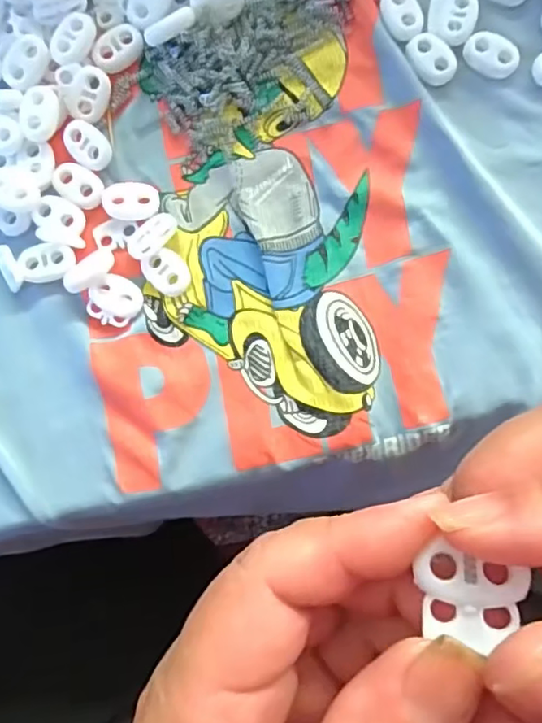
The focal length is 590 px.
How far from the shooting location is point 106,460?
230mm

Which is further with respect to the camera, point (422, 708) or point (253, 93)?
point (253, 93)

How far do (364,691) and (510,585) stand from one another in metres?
0.036

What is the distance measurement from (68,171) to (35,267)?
0.042 m

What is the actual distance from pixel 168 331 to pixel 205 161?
72mm

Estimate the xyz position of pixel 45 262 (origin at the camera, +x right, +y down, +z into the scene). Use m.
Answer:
(-0.090, -0.040, 0.232)

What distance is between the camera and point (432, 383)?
22.9 cm

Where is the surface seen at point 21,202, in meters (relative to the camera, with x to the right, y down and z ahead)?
(-0.098, -0.063, 0.228)

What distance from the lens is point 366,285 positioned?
0.768ft

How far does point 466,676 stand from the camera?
0.374ft

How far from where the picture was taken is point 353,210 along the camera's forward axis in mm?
236

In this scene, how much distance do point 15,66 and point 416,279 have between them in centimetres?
18.3

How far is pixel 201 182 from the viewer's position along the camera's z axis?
24.0cm

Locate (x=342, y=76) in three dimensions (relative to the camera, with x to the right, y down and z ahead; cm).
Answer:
(2.9, -11.7, 24.1)

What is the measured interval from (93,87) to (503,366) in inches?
7.79

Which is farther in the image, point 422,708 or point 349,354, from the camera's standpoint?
point 349,354

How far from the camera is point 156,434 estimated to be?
0.227m

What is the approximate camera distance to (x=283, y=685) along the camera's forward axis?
0.131m

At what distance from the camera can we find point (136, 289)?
0.233m

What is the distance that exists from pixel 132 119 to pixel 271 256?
8.3 centimetres

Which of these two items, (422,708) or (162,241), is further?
(162,241)
